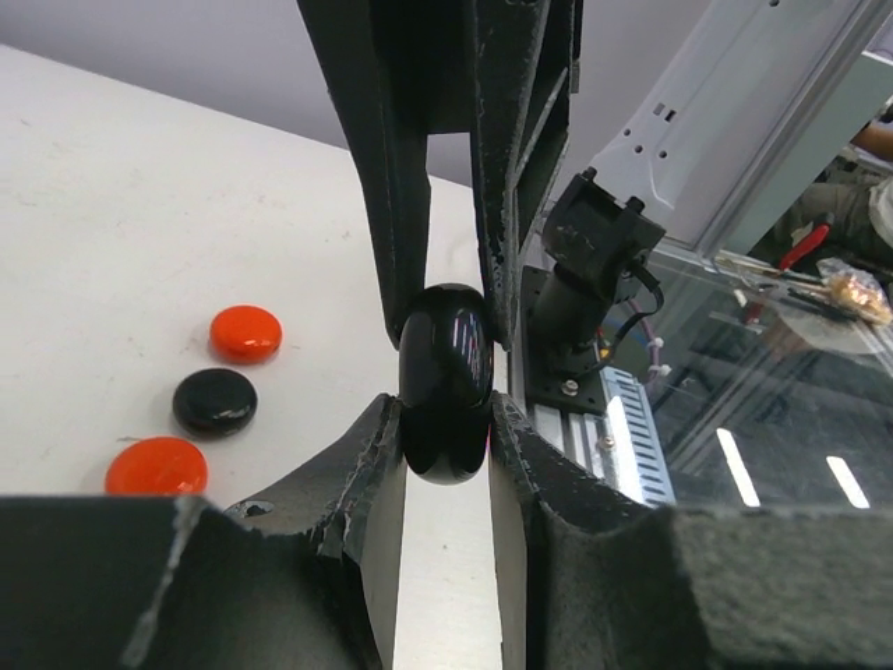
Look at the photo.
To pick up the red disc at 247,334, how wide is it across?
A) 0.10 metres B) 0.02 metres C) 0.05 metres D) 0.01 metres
C)
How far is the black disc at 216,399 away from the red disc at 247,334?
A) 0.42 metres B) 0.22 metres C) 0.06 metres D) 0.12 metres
C)
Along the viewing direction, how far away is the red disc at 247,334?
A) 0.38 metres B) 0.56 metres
A)
